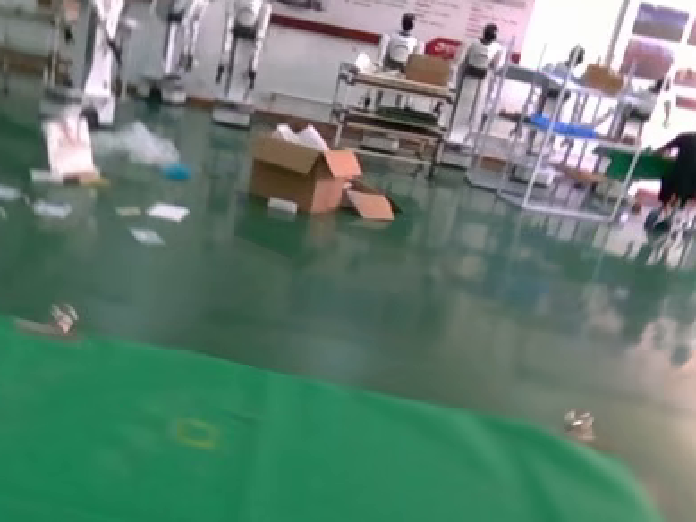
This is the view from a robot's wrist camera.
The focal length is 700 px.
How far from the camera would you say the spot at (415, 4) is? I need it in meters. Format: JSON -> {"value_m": 6.891}
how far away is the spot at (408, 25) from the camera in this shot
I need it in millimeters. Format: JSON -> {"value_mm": 6928}
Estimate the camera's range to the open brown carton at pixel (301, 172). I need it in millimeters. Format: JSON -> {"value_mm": 4142}
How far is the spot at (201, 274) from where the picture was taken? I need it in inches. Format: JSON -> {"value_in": 122.5}
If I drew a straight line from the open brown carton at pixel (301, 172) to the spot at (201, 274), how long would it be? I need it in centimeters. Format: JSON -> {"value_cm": 124.3}
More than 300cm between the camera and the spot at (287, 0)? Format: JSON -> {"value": true}
